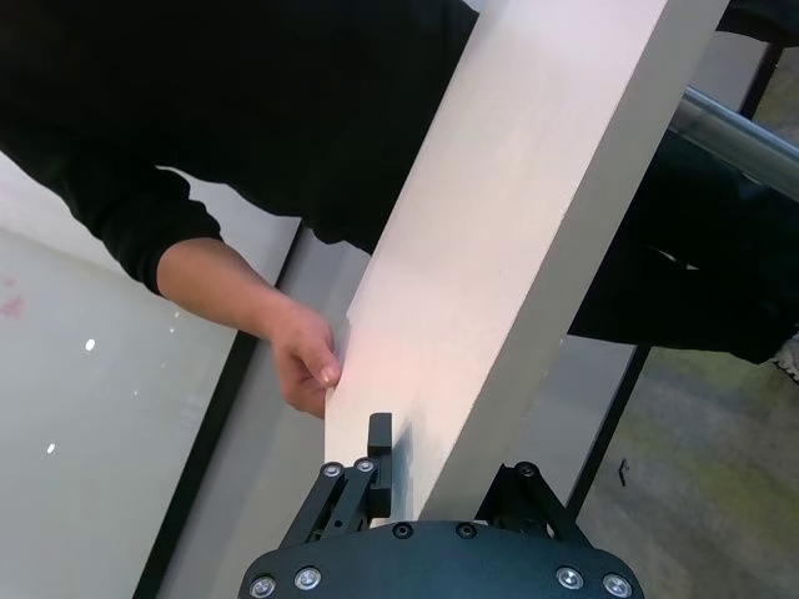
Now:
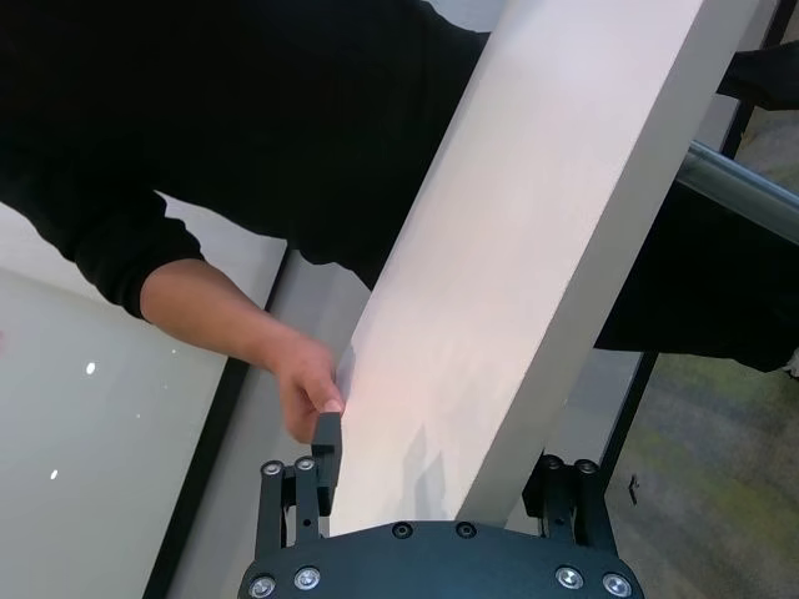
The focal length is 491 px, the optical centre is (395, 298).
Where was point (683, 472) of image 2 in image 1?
[671, 456]
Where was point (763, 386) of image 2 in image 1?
[751, 375]
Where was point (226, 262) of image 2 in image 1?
[236, 242]
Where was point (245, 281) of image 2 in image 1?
[257, 259]
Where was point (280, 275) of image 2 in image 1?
[288, 256]
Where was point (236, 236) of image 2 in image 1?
[247, 217]
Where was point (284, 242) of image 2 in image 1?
[297, 221]
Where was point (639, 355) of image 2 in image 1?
[633, 347]
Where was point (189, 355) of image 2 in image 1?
[198, 331]
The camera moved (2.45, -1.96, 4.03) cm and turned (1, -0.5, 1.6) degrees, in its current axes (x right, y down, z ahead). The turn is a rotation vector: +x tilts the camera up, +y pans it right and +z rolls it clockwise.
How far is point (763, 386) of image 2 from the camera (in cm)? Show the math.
In image 1: (751, 375)
Lens distortion: small
With the camera's turn undone = (751, 375) rotated by (-1, 0.5, -1.6) degrees = (761, 374)
Parallax in y = 374 - 386 = -12 px
Pixels from centre = 374 - 298 = 76 px
Depth = (focal length · move down - pixels from centre · move ahead) / parallax = (491 · (-1.96) - 76 · 4.03) / (-12) = (-962.36 - 306.28) / (-12) = -1268.64 / (-12) = 105.7 cm
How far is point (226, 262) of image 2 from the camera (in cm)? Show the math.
In image 1: (236, 242)
Lens distortion: small
With the camera's turn undone = (236, 242) rotated by (-1, 0.5, -1.6) degrees = (240, 255)
Parallax in x = 240 - 226 = 14 px
Pixels from centre = 240 - 395 = -155 px
Depth = (focal length · move right - pixels from centre · move ahead) / parallax = (491 · 2.45 - (-155) · 4.03) / 14 = (1202.95 - (-624.65)) / 14 = 1827.6 / 14 = 130.5 cm
